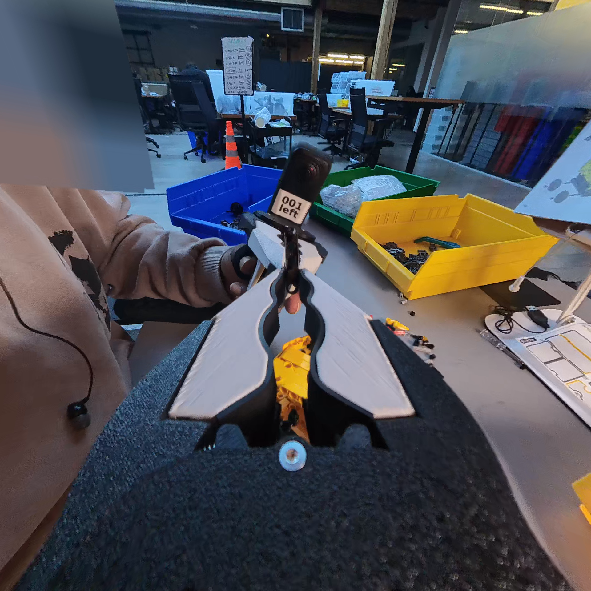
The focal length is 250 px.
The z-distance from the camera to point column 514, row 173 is 153.2 in.
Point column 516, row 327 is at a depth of 14.7 in.
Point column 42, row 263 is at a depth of 8.1 in.
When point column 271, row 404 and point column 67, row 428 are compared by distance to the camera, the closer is point column 271, row 404.
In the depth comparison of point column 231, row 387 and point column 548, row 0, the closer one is point column 231, row 387.
